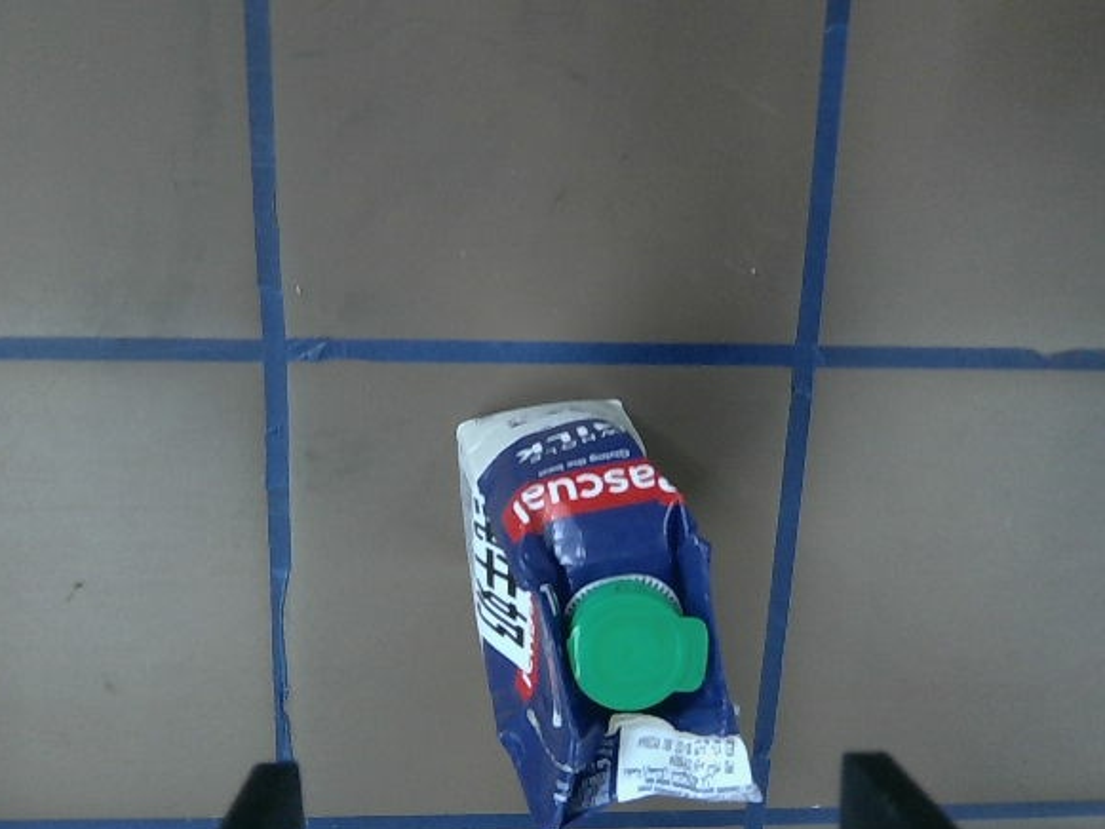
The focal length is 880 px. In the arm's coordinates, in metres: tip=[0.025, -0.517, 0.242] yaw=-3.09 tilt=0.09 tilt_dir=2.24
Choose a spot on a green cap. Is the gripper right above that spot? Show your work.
Green cap: pixel (638, 651)
Spot straight below the gripper: (535, 642)
Offset right in the picture ≈ 0.025 m
Offset up in the picture ≈ -0.002 m
Picture right, in the arm's axes = (cos(yaw), sin(yaw)) = (cos(-3.09), sin(-3.09)) = (-0.999, -0.052)
Picture up, in the arm's axes = (-sin(yaw), cos(yaw)) = (0.052, -0.999)
Move = offset right × picture right + offset up × picture up = 0.025 × (-0.999, -0.052) + (-0.002) × (0.052, -0.999) = (-0.025, 0.001) m
New position = tip + move = (0.025, -0.517) + (-0.025, 0.001) = (0.000, -0.516) m
Length of the move = √((-0.025)² + 0.001²) = 0.025 m
Lined up (within 0.02 m)? 0.025 ≥ 0.02, so no
